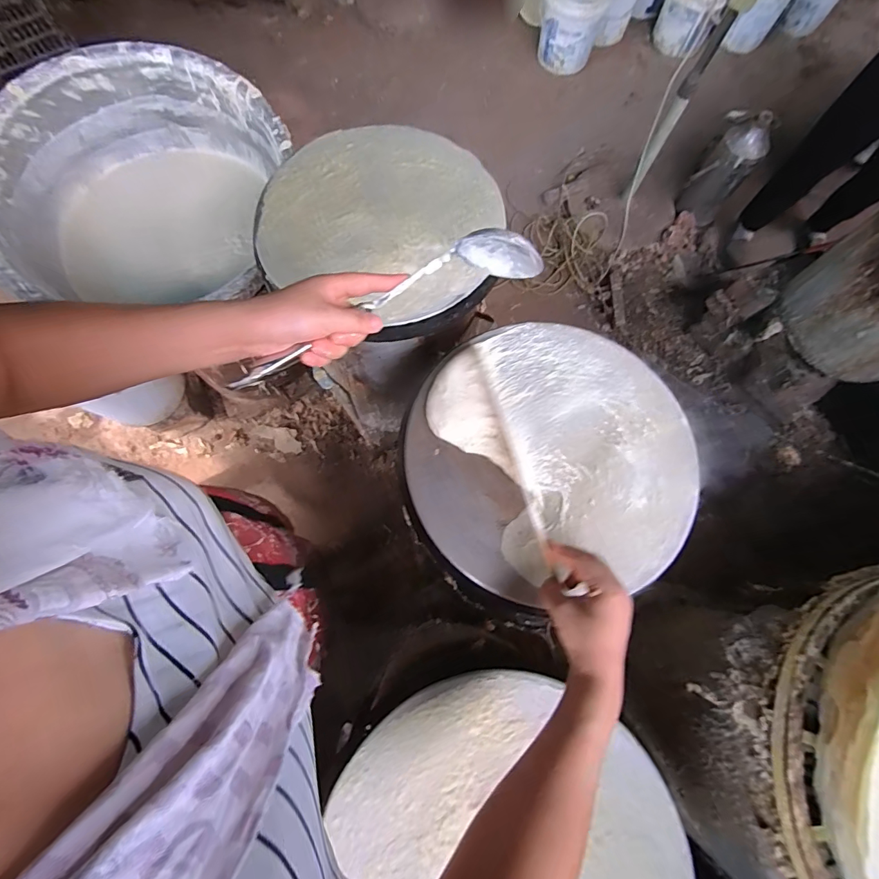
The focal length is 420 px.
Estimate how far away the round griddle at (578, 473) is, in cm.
52.8
